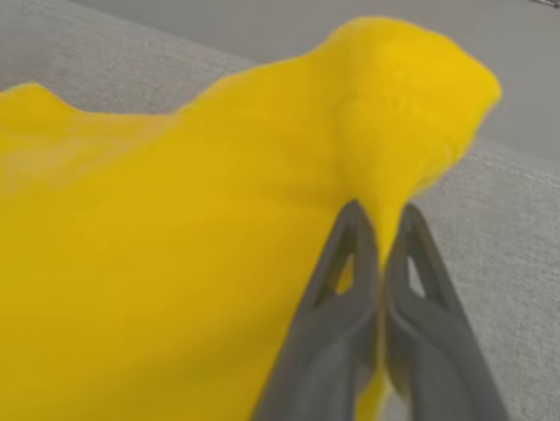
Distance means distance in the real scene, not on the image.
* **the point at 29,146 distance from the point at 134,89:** 50 millimetres.
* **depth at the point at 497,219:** 225 millimetres.
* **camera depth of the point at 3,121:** 230 millimetres.
